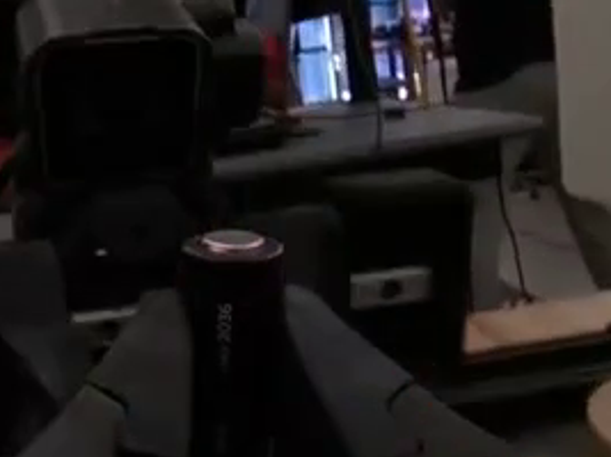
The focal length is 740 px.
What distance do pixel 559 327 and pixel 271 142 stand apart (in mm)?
392

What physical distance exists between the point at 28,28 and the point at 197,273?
125 mm

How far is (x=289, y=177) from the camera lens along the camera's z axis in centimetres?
81.8

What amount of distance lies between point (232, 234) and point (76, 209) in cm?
10.5

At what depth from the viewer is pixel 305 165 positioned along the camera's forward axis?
0.825m

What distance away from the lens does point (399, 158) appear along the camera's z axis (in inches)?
34.31

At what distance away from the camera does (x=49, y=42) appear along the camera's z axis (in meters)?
0.176

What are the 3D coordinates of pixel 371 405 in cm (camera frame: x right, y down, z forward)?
(0.6, 1.6, 7.3)

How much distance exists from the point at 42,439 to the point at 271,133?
85.8cm

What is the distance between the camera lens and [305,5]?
0.899 meters

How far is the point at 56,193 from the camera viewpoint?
0.639 ft

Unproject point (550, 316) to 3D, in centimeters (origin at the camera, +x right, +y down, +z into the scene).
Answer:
(20.1, 7.3, 69.2)

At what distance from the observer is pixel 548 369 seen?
0.602 m

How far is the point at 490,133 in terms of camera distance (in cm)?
89.5

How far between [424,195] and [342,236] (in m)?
0.030

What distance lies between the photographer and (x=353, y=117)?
1.064 meters

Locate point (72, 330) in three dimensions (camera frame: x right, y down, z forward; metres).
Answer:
(-0.049, 0.022, 0.153)
